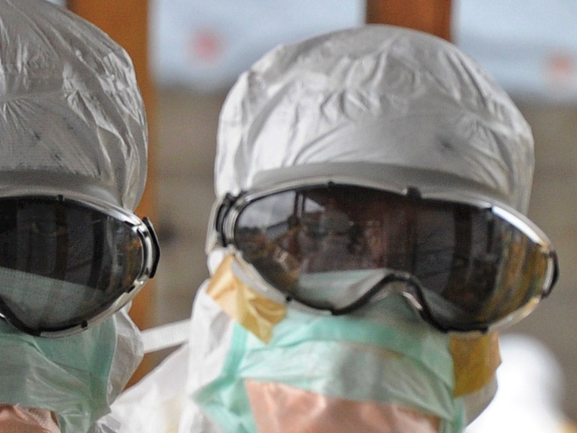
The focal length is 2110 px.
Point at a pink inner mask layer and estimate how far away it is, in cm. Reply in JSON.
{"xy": [344, 432], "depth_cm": 117.2}
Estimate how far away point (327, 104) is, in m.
1.204
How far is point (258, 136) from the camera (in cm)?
124.4
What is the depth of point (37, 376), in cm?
100.8
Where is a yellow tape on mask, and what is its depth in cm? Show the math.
Position in the image: (244, 302)
Edge pixels: (213, 273), (274, 330)
Apparent size = √((274 − 213)² + (330 − 273)²) = 83 px
True size ≈ 4.8 cm
Distance = focal length × true size / apparent size = 2110 × 4.8 / 83 = 122.0 cm
